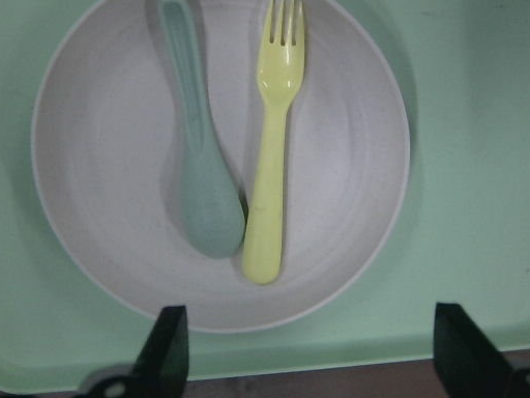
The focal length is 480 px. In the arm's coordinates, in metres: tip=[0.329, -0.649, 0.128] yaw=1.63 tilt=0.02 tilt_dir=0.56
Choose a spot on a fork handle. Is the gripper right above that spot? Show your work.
Fork handle: at (263, 239)
Where the gripper would land: (293, 224)
Offset right in the picture ≈ -0.017 m
Offset up in the picture ≈ -0.005 m
Picture right, in the arm's axes = (cos(yaw), sin(yaw)) = (cos(1.63), sin(1.63)) = (-0.059, 0.998)
Picture up, in the arm's axes = (-sin(yaw), cos(yaw)) = (-0.998, -0.059)
Move = offset right × picture right + offset up × picture up = -0.017 × (-0.059, 0.998) + (-0.005) × (-0.998, -0.059) = (0.006, -0.017) m
New position = tip + move = (0.329, -0.649) + (0.006, -0.017) = (0.335, -0.666) m
Distance to move = √(0.006² + (-0.017)²) = 0.018 m
Lined up (within 0.02 m)? 0.018 < 0.02, so yes
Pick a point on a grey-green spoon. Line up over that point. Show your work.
Grey-green spoon: at (212, 211)
Where the gripper would land: (293, 224)
Offset right in the picture ≈ -0.046 m
Offset up in the picture ≈ 0.011 m
Picture right, in the arm's axes = (cos(yaw), sin(yaw)) = (cos(1.63), sin(1.63)) = (-0.059, 0.998)
Picture up, in the arm's axes = (-sin(yaw), cos(yaw)) = (-0.998, -0.059)
Move = offset right × picture right + offset up × picture up = -0.046 × (-0.059, 0.998) + 0.011 × (-0.998, -0.059) = (-0.008, -0.047) m
New position = tip + move = (0.329, -0.649) + (-0.008, -0.047) = (0.321, -0.696) m
Distance to move = √((-0.008)² + (-0.047)²) = 0.048 m
Lined up already (within 0.02 m)? 0.048 ≥ 0.02, so no
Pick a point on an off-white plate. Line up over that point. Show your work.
Off-white plate: at (107, 128)
Where the gripper would land: (293, 224)
Offset right in the picture ≈ -0.103 m
Offset up in the picture ≈ 0.060 m
Picture right, in the arm's axes = (cos(yaw), sin(yaw)) = (cos(1.63), sin(1.63)) = (-0.059, 0.998)
Picture up, in the arm's axes = (-sin(yaw), cos(yaw)) = (-0.998, -0.059)
Move = offset right × picture right + offset up × picture up = -0.103 × (-0.059, 0.998) + 0.060 × (-0.998, -0.059) = (-0.054, -0.106) m
New position = tip + move = (0.329, -0.649) + (-0.054, -0.106) = (0.275, -0.755) m
Distance to move = √((-0.054)² + (-0.106)²) = 0.119 m
Lined up already (within 0.02 m)? 0.119 ≥ 0.02, so no
